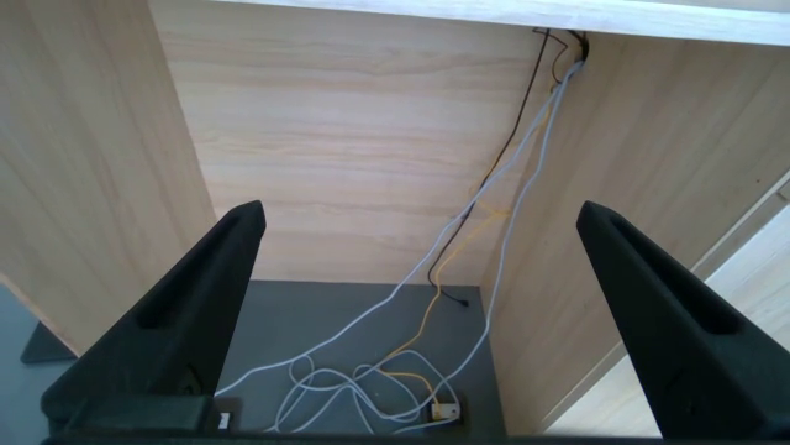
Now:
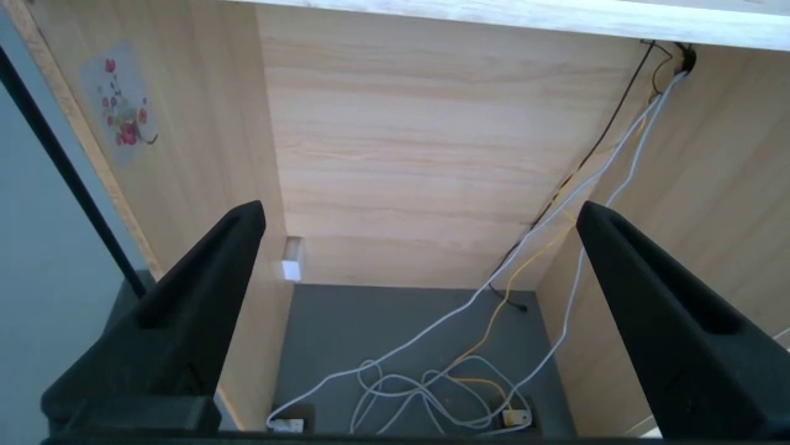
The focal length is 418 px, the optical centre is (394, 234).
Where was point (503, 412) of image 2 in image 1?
[430, 405]
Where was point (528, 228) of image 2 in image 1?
[456, 221]
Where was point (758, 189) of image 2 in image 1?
[629, 175]
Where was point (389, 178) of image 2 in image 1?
[310, 171]
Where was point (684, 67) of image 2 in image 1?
[582, 57]
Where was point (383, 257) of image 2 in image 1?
[320, 252]
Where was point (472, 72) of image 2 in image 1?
[373, 64]
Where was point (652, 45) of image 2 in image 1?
[547, 34]
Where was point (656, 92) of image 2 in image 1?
[556, 81]
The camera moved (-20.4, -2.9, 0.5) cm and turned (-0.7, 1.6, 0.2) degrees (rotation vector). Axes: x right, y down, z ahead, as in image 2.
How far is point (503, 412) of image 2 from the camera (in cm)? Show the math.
Same point in image 1: (430, 405)
Lens distortion: small
Corrected for the turn = (430, 405) rotated by (0.7, -1.6, -0.2) degrees = (419, 399)
Parallax in x = 419 - 503 = -84 px
Pixels from centre = 419 - 394 = 25 px
Depth = (focal length × move right - pixels from centre × move ahead) / parallax = (418 × (-20.4) - 25 × 0.5) / (-84) = (-8527.2 - 12.5) / (-84) = -8539.7 / (-84) = 101.7 cm
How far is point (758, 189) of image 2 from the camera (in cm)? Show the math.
Same point in image 1: (629, 175)
Lens distortion: small
Corrected for the turn = (629, 175) rotated by (0.7, -1.6, -0.2) degrees = (614, 170)
Parallax in x = 614 - 758 = -144 px
Pixels from centre = 614 - 394 = 220 px
Depth = (focal length × move right - pixels from centre × move ahead) / parallax = (418 × (-20.4) - 220 × 0.5) / (-144) = (-8527.2 - 110) / (-144) = -8637.2 / (-144) = 60.0 cm
